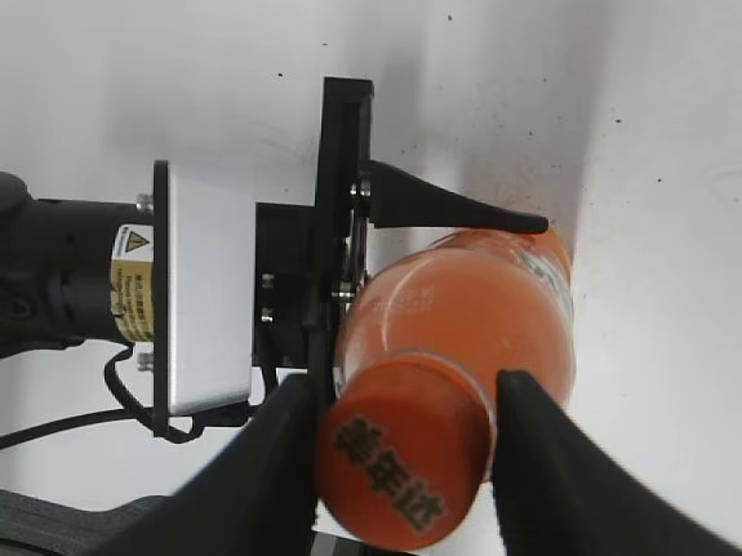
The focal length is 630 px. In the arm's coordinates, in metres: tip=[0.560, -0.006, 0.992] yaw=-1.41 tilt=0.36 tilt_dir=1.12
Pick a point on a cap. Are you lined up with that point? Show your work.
Cap: pixel (401, 458)
Going straight down, the gripper lands at: (409, 419)
Gap right in the picture ≈ 0.004 m
Gap up in the picture ≈ 0.002 m
Picture right, in the arm's axes = (cos(yaw), sin(yaw)) = (cos(-1.41), sin(-1.41)) = (0.160, -0.987)
Picture up, in the arm's axes = (-sin(yaw), cos(yaw)) = (0.987, 0.160)
Move = gap right · picture right + gap up · picture up = 0.004 · (0.160, -0.987) + 0.002 · (0.987, 0.160) = (0.003, -0.004) m
Goal = tip + move = (0.560, -0.006) + (0.003, -0.004) = (0.563, -0.010) m
Distance to move = √(0.003² + (-0.004)²) = 0.005 m
Lined up (within 0.02 m)? 0.005 < 0.02, so yes
